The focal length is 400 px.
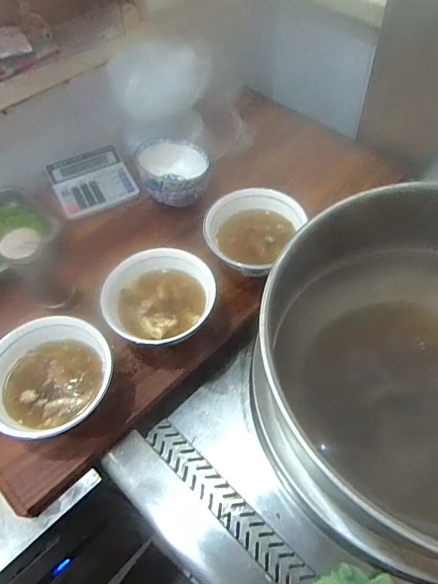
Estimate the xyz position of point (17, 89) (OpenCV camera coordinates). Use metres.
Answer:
(-0.369, -0.369, 0.816)

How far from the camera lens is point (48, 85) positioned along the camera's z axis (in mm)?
850

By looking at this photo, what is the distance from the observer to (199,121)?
95.9 cm

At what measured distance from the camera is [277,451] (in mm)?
609

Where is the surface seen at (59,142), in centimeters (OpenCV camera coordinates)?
(-33.4, -30.8, 91.3)

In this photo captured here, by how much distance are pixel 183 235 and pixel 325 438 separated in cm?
48.2

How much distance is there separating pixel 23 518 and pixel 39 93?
2.503ft

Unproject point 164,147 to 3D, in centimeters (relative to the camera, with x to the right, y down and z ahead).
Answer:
(-10.5, -28.4, 85.3)

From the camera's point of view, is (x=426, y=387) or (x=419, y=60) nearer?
(x=426, y=387)

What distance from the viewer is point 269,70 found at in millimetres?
1129

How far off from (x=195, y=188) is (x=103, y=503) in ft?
2.003

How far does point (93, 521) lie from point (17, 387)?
0.306 m

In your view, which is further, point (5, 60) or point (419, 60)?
point (419, 60)

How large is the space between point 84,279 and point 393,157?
0.960 metres

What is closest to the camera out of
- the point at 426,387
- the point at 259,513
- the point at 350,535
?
the point at 350,535

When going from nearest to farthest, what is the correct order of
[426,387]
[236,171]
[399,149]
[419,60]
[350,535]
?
[350,535] → [426,387] → [236,171] → [419,60] → [399,149]

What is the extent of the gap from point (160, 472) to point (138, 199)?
0.562m

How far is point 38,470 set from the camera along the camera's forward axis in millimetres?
592

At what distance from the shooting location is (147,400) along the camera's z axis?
0.646 meters

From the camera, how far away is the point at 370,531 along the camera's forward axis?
527 millimetres

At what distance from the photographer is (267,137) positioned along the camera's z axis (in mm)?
980

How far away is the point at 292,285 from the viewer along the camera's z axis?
2.241ft

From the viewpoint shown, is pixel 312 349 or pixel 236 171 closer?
pixel 312 349
